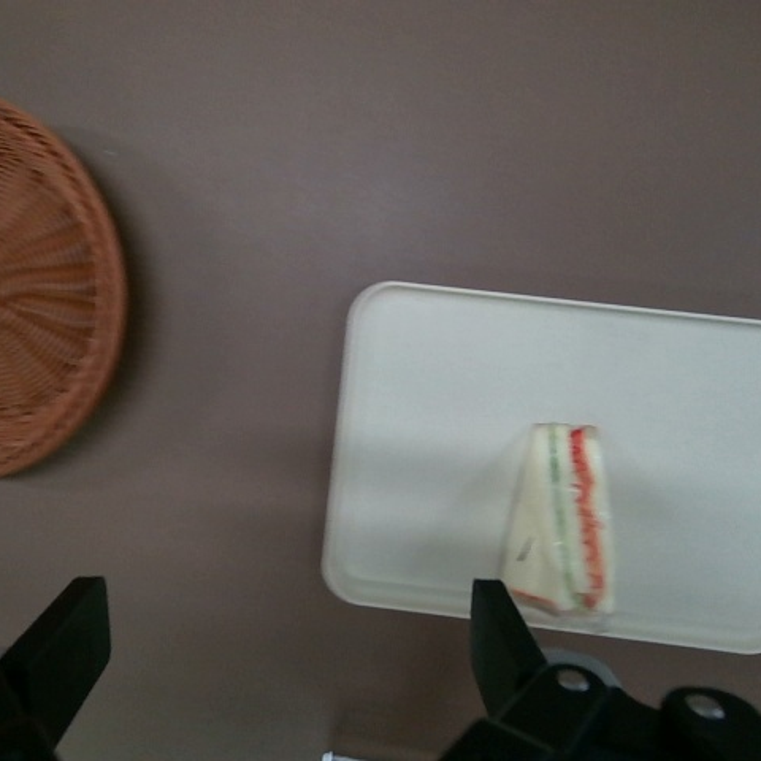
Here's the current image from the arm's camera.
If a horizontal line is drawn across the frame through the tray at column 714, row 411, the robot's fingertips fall below it.
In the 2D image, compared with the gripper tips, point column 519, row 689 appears lower.
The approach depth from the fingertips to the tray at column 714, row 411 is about 312 millimetres.
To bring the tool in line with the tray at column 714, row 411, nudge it right.
